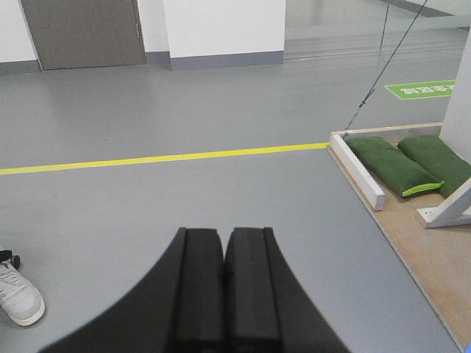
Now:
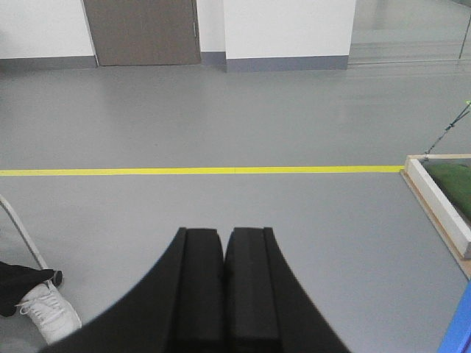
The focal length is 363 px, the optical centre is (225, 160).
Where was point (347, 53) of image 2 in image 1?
[282, 48]
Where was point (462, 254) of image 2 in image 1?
[374, 207]
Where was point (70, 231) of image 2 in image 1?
[25, 222]
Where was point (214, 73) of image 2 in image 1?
[160, 72]
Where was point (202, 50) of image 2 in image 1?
[146, 50]
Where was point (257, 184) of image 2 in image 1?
[202, 167]
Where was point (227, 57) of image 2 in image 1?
[171, 56]
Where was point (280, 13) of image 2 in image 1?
[218, 13]
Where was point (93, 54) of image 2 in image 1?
[36, 58]
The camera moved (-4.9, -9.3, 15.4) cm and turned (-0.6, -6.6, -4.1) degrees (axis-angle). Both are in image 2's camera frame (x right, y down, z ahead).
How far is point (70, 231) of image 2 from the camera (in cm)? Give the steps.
Same point in image 1: (25, 222)
Lens distortion: small
Corrected for the turn = (25, 222) rotated by (0.6, 6.6, 4.1) degrees = (73, 203)
Disparity in y = 203 - 231 = -28 px
Pixels from centre = 203 - 160 = 43 px
Depth = (focal length * move down - pixels from centre * move ahead) / disparity = (363 * (-9.3) - 43 * 15.4) / (-28) = (-3375.9 - 662.2) / (-28) = -4038.1 / (-28) = 144.2 cm
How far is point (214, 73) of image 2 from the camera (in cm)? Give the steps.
Same point in image 1: (160, 72)
Lens distortion: small
Corrected for the turn = (160, 72) rotated by (0.6, 6.6, 4.1) degrees = (209, 66)
Disparity in y = 66 - 73 = -7 px, too small to triangulate
Estimated depth ≈ 292.1 cm
